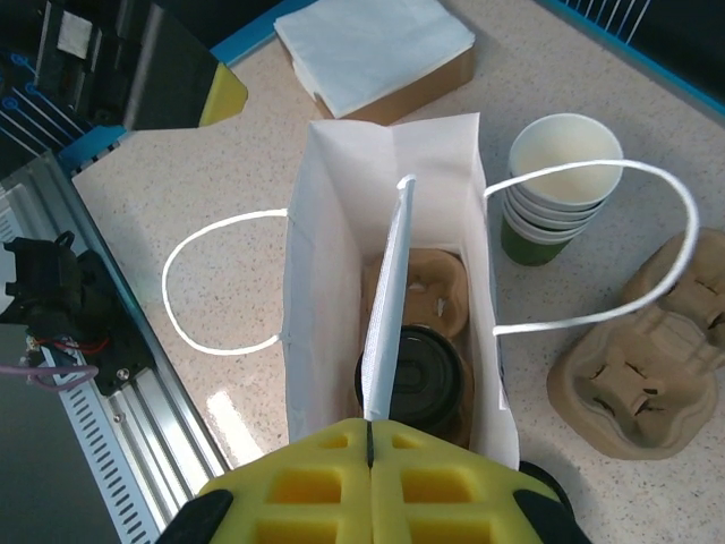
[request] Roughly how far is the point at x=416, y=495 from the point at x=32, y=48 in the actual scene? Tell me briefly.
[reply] approx 27.3 cm
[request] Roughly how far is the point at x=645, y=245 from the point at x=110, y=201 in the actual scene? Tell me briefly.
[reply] approx 70.1 cm
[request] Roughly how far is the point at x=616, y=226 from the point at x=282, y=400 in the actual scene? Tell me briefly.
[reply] approx 43.2 cm
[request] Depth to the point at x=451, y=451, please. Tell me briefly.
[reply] That's 7.4 cm.
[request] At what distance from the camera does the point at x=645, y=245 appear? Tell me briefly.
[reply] Depth: 49.7 cm.
